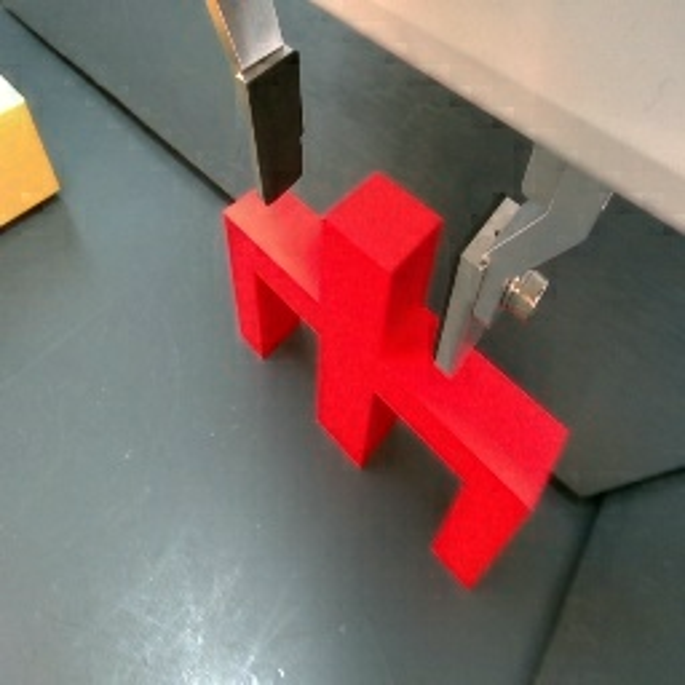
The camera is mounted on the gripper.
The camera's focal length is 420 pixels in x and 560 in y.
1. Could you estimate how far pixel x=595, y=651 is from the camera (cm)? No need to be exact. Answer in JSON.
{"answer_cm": 16}
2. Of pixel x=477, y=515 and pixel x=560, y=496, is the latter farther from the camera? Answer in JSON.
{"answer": true}
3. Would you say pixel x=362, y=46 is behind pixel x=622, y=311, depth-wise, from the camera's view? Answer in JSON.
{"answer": true}
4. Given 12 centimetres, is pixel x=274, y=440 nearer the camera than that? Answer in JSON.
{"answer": false}
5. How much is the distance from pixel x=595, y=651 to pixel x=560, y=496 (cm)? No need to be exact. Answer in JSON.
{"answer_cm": 6}
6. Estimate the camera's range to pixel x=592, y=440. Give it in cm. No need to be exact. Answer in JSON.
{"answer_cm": 19}
